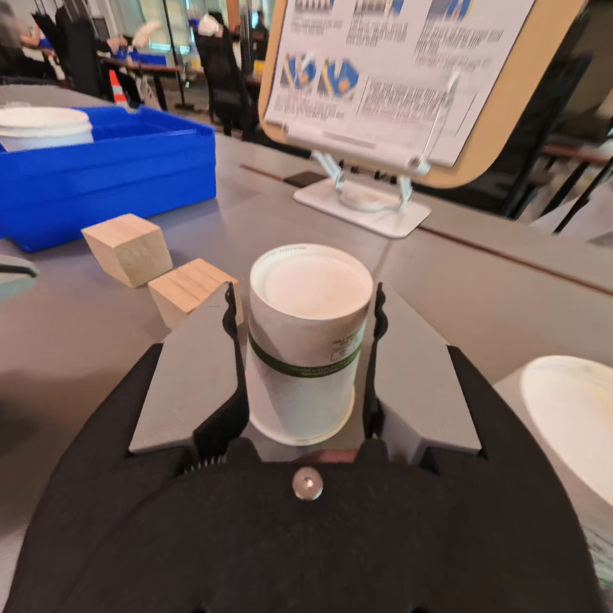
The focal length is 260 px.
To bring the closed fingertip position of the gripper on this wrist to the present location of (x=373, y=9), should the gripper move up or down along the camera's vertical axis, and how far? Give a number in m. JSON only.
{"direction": "up", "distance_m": 0.329}

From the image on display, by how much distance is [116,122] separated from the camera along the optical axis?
447 mm

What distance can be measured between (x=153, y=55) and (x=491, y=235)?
480.3 cm

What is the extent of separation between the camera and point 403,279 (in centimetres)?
32.6

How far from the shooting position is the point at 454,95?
0.28m

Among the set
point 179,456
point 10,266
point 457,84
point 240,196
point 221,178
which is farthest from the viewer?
point 221,178

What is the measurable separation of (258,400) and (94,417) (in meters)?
0.10

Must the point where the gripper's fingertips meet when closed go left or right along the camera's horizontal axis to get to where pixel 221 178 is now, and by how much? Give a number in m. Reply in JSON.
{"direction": "left", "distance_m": 0.172}

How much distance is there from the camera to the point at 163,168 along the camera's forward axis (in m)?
0.36

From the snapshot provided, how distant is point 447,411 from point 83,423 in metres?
0.22

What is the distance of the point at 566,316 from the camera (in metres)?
0.30

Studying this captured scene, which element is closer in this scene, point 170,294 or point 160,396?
point 160,396

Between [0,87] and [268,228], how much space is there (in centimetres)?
156.4

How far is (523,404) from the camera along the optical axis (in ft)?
0.30

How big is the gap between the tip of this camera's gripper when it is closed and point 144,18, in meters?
7.73

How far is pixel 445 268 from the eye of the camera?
35.3cm

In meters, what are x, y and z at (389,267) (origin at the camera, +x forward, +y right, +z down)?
(0.343, 0.111, -0.052)

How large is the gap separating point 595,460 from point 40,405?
29.2 centimetres

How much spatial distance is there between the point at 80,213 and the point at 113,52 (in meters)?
4.76

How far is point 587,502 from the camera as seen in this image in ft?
0.24

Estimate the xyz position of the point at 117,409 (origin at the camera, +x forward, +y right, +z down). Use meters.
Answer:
(0.067, -0.049, 0.027)

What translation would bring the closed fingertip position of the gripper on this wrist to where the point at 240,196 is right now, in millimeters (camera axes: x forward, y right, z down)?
(315, -120, -185)

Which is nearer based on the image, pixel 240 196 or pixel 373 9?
pixel 373 9

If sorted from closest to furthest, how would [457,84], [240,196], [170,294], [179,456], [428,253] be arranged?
[179,456]
[170,294]
[457,84]
[428,253]
[240,196]

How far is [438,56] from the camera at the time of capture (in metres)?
0.28

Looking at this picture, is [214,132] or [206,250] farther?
[214,132]

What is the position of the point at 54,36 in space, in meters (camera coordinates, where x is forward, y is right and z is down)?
(2.745, -2.687, -2.878)
